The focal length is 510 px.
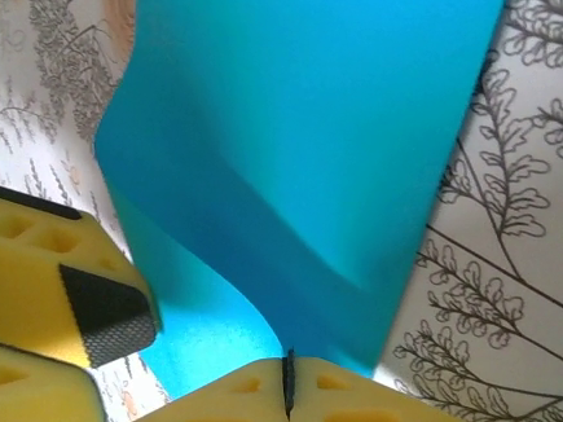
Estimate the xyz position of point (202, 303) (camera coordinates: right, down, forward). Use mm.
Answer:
(-22, 25, 140)

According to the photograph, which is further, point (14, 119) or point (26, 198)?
point (14, 119)

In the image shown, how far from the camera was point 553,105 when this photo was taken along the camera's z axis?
6.4cm

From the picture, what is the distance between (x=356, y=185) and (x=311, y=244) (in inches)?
0.73

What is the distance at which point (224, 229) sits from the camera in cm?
12.6

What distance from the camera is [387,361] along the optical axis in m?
0.10

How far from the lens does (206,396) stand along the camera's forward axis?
77 mm

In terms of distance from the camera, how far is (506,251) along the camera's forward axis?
74mm

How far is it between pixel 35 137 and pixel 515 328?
21.9 cm

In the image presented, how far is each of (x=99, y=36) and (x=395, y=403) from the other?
13.7 centimetres

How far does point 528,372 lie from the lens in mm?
76

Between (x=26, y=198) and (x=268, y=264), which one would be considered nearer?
(x=268, y=264)

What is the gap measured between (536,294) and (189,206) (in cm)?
8.8

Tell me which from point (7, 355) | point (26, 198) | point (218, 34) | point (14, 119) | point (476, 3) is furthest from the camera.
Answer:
point (14, 119)

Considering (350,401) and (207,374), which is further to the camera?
(207,374)

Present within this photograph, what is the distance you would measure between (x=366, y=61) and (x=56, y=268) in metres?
0.08

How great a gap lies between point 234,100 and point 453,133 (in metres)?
0.05

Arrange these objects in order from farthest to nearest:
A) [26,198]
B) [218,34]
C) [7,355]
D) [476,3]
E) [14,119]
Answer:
[14,119], [26,198], [218,34], [7,355], [476,3]

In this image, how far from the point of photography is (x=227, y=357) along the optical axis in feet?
0.45

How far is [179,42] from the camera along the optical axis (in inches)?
4.83

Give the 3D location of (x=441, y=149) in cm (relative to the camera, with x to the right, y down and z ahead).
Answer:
(2.4, -0.9, 7.6)

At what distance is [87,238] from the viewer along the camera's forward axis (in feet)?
0.42

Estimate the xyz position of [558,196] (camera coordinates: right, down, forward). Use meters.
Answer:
(0.037, -0.002, 0.066)
